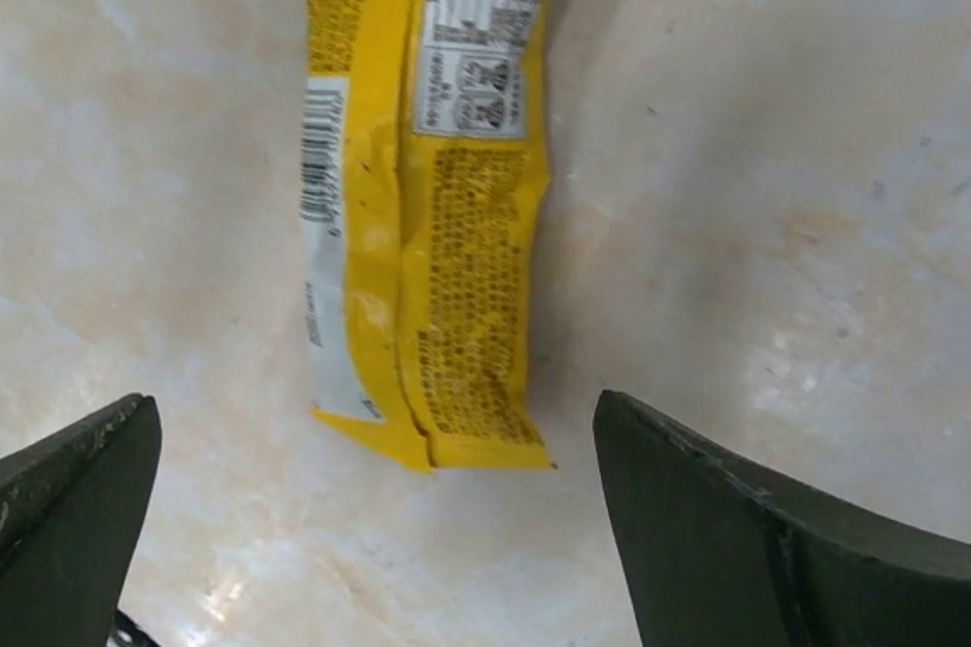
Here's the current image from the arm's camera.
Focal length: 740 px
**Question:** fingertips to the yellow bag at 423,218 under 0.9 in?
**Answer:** no

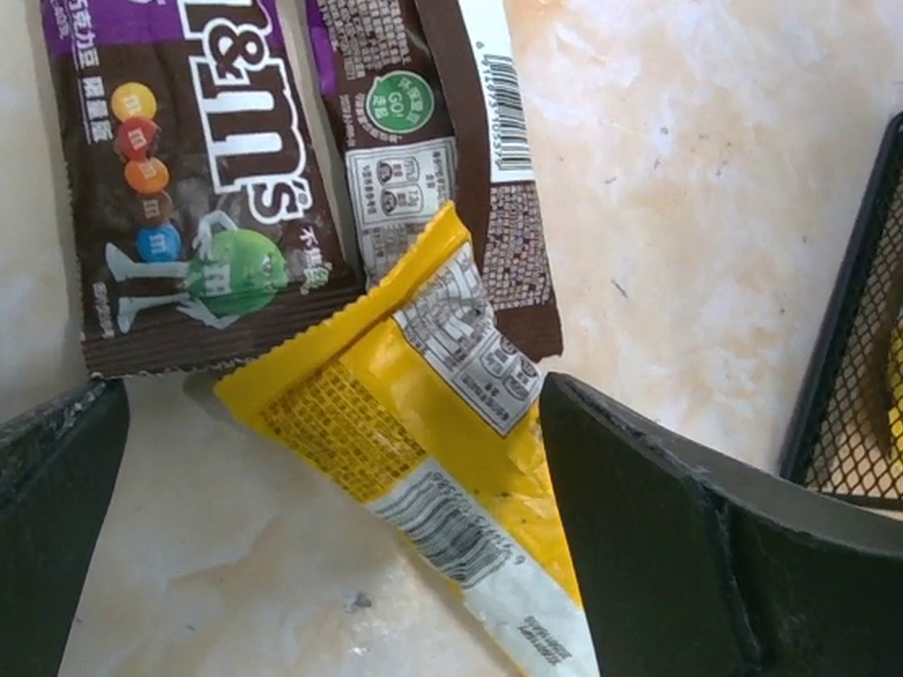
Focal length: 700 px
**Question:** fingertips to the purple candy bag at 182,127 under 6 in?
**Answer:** yes

